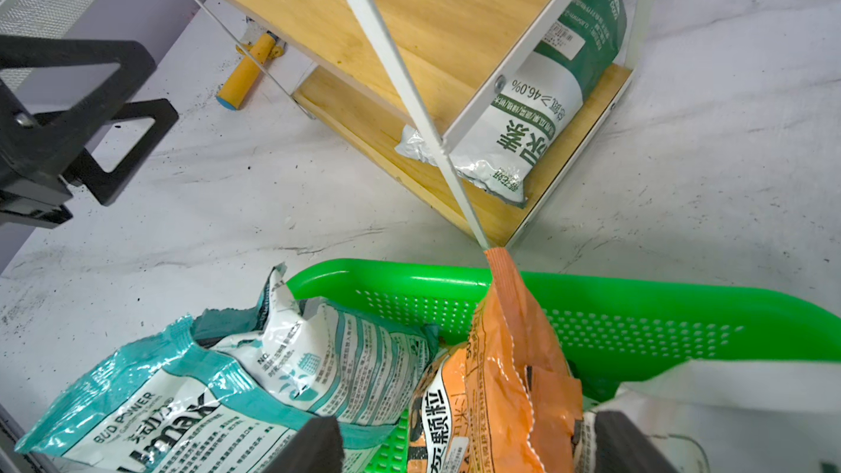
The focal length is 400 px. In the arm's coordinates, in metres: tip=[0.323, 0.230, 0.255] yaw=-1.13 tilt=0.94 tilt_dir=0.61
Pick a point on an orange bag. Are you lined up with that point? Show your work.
Orange bag: at (502, 414)
Where the gripper would land if lowered vertically: (506, 428)
Error right in the image ≈ -0.001 m
Error up in the image ≈ 0.005 m
Image right, in the arm's axes = (cos(yaw), sin(yaw)) = (cos(-1.13), sin(-1.13)) = (0.427, -0.904)
Image up, in the arm's axes = (-sin(yaw), cos(yaw)) = (0.904, 0.427)
Move = error right × image right + error up × image up = -0.001 × (0.427, -0.904) + 0.005 × (0.904, 0.427) = (0.004, 0.003) m
Target = tip + move = (0.323, 0.230) + (0.004, 0.003) = (0.327, 0.233) m
Distance to move = √(0.004² + 0.003²) = 0.005 m
Lined up (within 0.02 m)? 0.005 < 0.02, so yes
